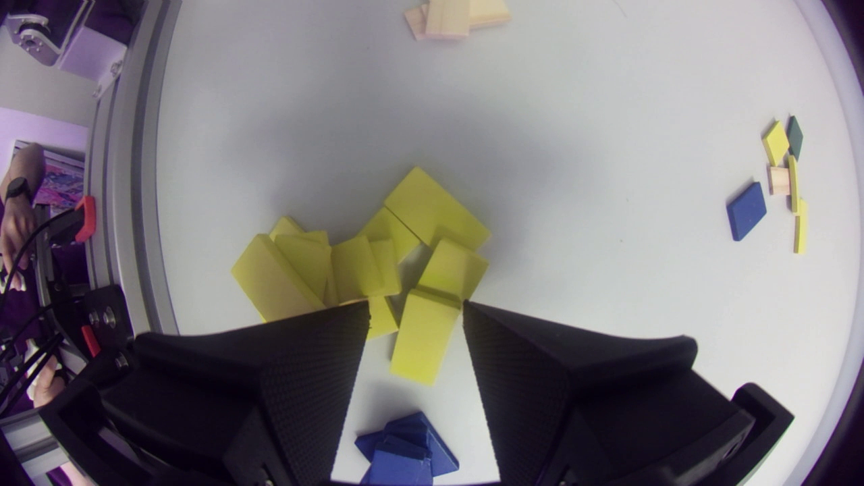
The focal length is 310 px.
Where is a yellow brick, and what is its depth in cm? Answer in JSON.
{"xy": [430, 314], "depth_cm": 11.8}
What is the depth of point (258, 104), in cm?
14.3
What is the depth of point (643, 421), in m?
0.038
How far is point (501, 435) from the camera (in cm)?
9.3
